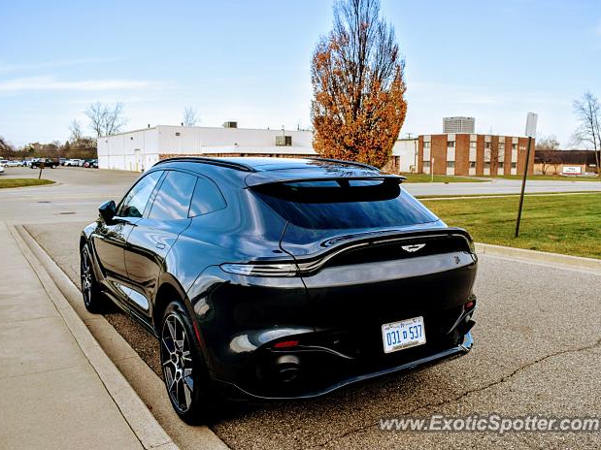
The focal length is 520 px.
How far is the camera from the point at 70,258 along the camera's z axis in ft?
29.8

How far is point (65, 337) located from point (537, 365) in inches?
164

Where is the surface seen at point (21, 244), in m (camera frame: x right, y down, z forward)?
(-5.54, 0.40, 10.31)

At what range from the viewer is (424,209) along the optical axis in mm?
3822

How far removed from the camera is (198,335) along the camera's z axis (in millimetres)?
3066

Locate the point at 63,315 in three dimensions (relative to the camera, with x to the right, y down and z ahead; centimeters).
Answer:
(-248, 95, 543)

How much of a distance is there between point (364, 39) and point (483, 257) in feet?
45.4

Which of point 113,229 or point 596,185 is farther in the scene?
point 596,185

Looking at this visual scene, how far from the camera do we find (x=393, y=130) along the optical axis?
21.1 meters

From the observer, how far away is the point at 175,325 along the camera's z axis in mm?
3399

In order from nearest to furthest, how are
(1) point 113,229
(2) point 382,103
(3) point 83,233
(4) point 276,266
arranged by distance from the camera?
1. (4) point 276,266
2. (1) point 113,229
3. (3) point 83,233
4. (2) point 382,103

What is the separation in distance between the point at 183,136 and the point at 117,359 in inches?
2331

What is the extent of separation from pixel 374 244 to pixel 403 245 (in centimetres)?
23

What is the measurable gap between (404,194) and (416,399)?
4.80ft

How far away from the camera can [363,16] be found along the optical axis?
20352mm

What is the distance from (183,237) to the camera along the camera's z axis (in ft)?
11.4

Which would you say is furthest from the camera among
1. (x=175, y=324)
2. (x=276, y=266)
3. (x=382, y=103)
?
(x=382, y=103)

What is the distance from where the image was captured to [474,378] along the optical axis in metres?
3.95

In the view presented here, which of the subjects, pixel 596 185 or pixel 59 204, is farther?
pixel 596 185

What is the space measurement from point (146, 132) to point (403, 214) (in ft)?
213

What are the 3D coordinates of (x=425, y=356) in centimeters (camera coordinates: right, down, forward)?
(78, 82, 322)

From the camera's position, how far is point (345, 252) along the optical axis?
2855 millimetres

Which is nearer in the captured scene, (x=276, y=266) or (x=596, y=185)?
(x=276, y=266)
